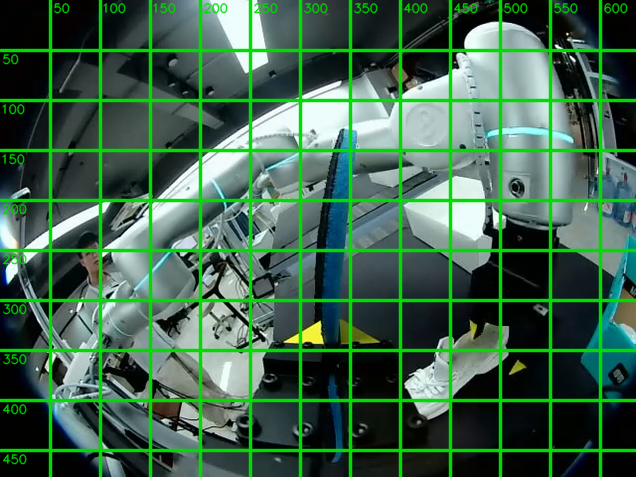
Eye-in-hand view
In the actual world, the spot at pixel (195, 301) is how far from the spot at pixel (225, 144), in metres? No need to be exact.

The estimated distance from the spot at pixel (225, 144) to the spot at pixel (195, 301) is 3.8 m.

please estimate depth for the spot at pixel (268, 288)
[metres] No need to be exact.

The distance from the camera to the spot at pixel (268, 288) is 1.9 m.

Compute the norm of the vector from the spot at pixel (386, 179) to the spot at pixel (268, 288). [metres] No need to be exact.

From the spot at pixel (386, 179) to the spot at pixel (268, 288) it is 1.4 m.

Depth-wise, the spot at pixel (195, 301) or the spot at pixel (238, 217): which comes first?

Of the two, the spot at pixel (195, 301) and the spot at pixel (238, 217), the one nearest the camera is the spot at pixel (195, 301).

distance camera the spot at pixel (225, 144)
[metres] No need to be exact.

In this image, the depth of the spot at pixel (225, 144) is roughly 3.9 m.

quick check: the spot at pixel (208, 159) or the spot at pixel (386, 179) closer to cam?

The spot at pixel (208, 159) and the spot at pixel (386, 179) differ in depth, and the closer of them is the spot at pixel (386, 179).

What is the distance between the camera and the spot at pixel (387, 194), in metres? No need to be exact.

The camera is separated from the spot at pixel (387, 194) by 1.4 m.

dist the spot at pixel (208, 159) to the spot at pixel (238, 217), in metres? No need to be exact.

The spot at pixel (208, 159) and the spot at pixel (238, 217) sit about 2.0 m from each other.

